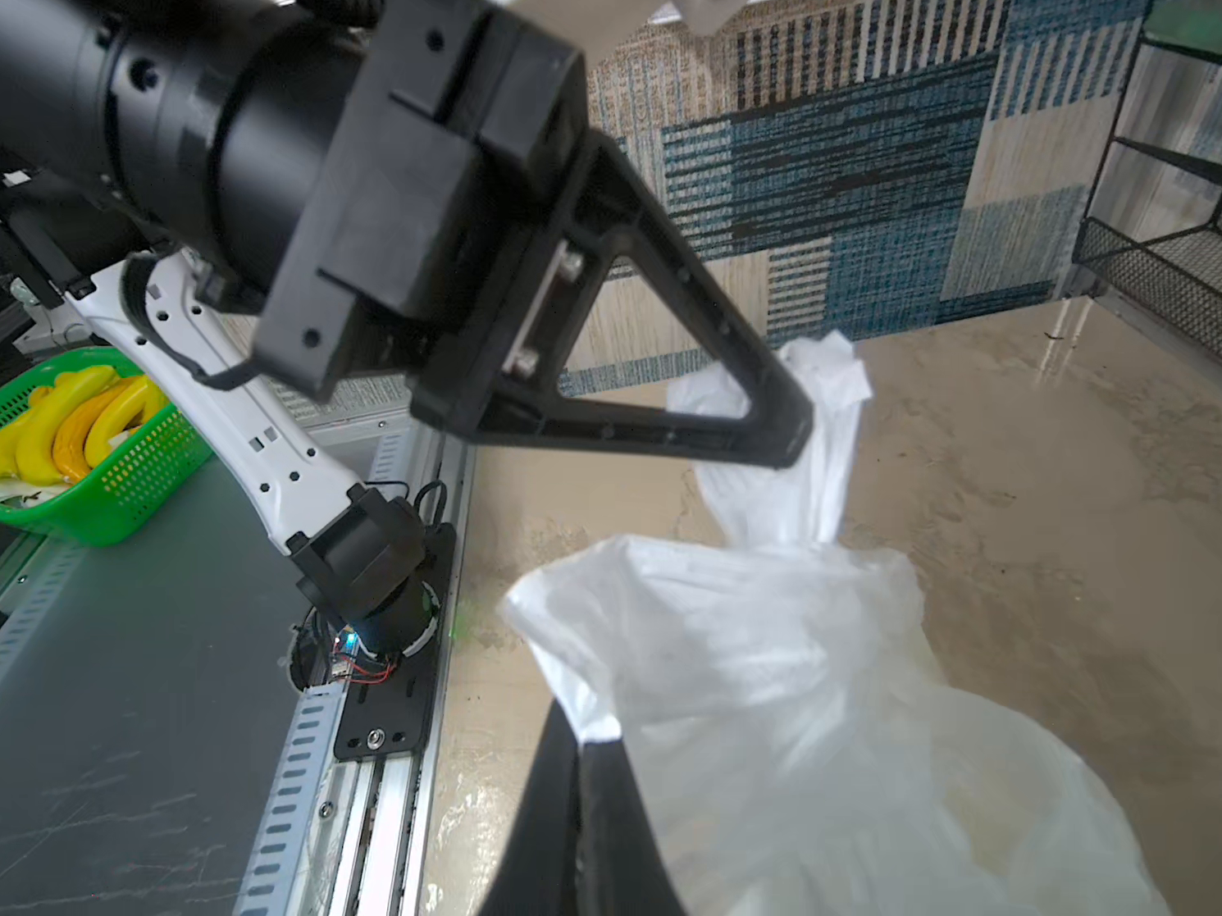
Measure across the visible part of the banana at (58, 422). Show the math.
Real size: about 15.0 cm
Endpoints: (27, 480), (89, 366)
Apparent size = sqrt((89 - 27)^2 + (480 - 366)^2) = 130 px
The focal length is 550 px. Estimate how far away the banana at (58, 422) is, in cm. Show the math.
Distance from the camera = focal length * real size / apparent size = 550 * 15.0 / 130 = 63.5 cm
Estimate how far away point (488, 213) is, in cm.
10.1
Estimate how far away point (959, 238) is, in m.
0.63
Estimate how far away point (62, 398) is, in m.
0.68
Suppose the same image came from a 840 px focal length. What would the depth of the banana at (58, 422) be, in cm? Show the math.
Distance from the camera = focal length * real size / apparent size = 840 * 15.0 / 130 = 96.9 cm
